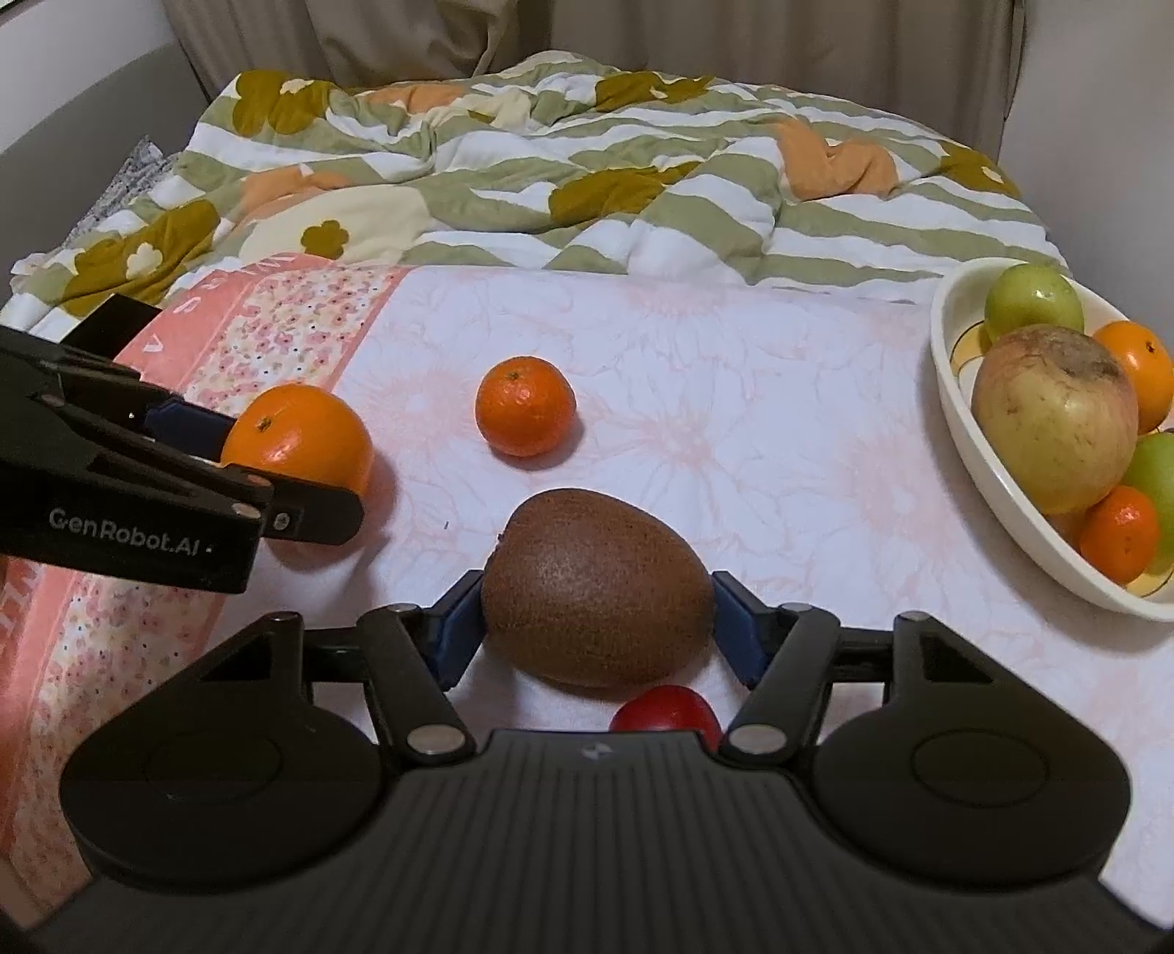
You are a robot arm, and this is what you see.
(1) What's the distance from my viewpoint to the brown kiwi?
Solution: Measured from the camera, the brown kiwi is 5 inches away.
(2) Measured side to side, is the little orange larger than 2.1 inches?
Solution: no
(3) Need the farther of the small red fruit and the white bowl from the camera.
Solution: For the small red fruit versus the white bowl, the deeper object is the white bowl.
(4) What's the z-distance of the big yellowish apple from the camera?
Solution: The camera is separated from the big yellowish apple by 5 inches.
